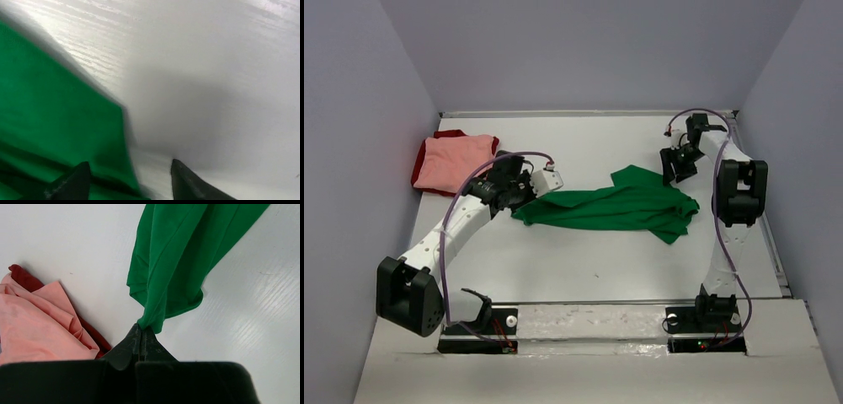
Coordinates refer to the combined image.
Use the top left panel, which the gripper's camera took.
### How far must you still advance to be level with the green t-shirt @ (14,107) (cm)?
2.0 centimetres

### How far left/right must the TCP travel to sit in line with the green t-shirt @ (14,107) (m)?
0.066 metres to the left

